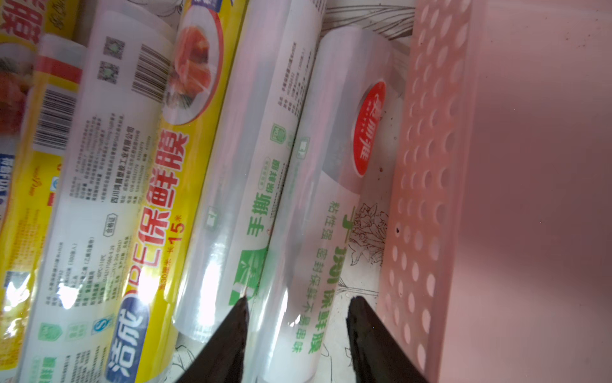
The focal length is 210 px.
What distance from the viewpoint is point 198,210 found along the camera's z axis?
130 millimetres

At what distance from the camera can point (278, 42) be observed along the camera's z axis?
0.120 m

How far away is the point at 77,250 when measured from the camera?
0.413ft

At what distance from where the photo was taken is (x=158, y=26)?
13.4 cm

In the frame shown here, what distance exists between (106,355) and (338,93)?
0.214m

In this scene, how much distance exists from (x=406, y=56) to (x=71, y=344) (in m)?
0.287

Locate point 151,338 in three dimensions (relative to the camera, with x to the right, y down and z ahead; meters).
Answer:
(-0.094, 0.088, 0.135)

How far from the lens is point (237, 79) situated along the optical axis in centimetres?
12.3

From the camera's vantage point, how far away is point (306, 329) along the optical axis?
0.400 feet

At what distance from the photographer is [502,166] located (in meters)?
0.158

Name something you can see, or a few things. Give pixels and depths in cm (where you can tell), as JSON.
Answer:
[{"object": "silvery-white roll", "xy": [317, 206], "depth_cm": 12.0}, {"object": "basket wall", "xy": [430, 166]}]

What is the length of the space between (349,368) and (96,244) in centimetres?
19.1

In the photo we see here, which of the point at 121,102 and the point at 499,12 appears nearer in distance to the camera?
the point at 121,102

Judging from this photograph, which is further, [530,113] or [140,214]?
[530,113]

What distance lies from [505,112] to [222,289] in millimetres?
224

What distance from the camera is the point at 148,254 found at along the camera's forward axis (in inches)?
5.12

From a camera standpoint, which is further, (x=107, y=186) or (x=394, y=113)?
(x=394, y=113)

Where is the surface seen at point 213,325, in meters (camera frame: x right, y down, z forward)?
(-0.049, 0.071, 0.119)
